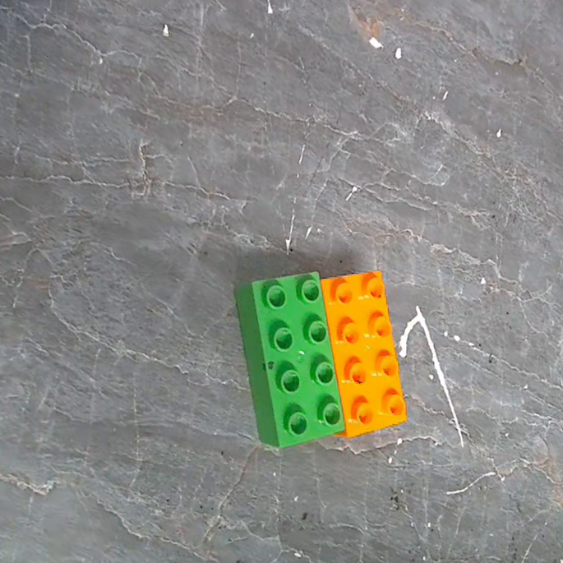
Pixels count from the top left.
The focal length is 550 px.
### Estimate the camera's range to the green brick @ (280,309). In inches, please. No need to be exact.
Approx. 9 inches.

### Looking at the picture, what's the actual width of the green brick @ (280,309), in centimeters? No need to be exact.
Approx. 4 centimeters.

